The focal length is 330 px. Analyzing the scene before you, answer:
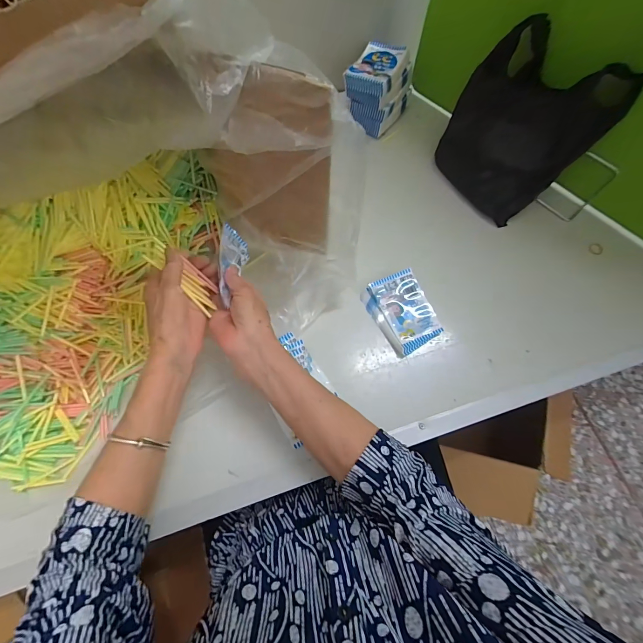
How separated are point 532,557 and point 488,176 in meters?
1.014

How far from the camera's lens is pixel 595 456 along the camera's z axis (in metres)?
1.040

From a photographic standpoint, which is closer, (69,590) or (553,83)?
(69,590)

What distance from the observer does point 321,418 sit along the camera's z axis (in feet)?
1.096

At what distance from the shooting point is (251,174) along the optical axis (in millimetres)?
354

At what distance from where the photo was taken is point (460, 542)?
0.256m

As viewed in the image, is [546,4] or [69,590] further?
[546,4]

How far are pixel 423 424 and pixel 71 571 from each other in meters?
0.376

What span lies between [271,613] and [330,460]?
0.412 ft

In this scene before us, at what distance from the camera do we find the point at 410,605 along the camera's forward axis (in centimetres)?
23.5

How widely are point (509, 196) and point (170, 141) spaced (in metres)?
0.484

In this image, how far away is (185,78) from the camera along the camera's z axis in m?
0.231

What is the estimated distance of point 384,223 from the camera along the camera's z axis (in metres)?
0.696

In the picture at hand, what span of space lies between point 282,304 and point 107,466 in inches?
10.11

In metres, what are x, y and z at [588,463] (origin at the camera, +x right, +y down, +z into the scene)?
(0.826, 0.441, 1.033)

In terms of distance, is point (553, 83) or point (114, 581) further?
point (553, 83)

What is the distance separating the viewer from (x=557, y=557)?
0.922 metres

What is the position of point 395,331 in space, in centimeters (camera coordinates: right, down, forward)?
(10.3, 1.3, 46.1)

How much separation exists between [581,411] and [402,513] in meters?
1.119

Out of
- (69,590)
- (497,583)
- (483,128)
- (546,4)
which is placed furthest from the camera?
(483,128)

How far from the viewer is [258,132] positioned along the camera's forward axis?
0.977 ft

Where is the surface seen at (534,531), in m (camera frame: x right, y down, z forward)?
(0.606, 0.598, 0.950)

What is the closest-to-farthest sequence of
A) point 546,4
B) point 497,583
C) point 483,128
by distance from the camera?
point 497,583 → point 546,4 → point 483,128
